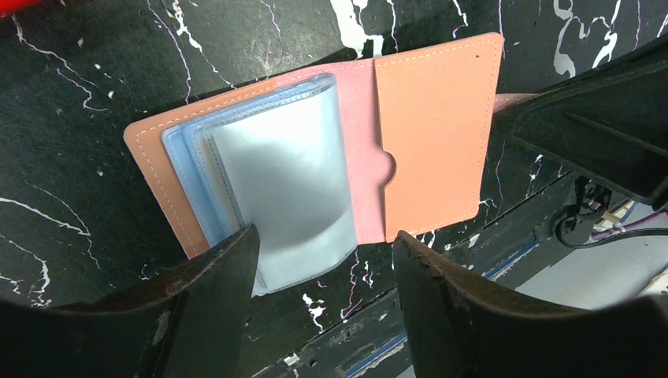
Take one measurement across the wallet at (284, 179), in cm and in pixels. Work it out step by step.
Real span ≈ 15.2 cm
Edge pixels: (167, 218), (491, 112)
Apparent span = sqrt((491 - 167)^2 + (218 - 112)^2) = 341 px
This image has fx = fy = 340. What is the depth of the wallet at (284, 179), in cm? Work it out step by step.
Depth = focal length * real span / apparent span = 340 * 15.2 / 341 = 15.2 cm
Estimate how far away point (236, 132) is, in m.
0.125
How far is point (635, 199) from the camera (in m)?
0.155
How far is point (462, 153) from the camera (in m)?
0.171
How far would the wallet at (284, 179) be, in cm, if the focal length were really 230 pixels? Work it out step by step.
Depth = focal length * real span / apparent span = 230 * 15.2 / 341 = 10.3 cm
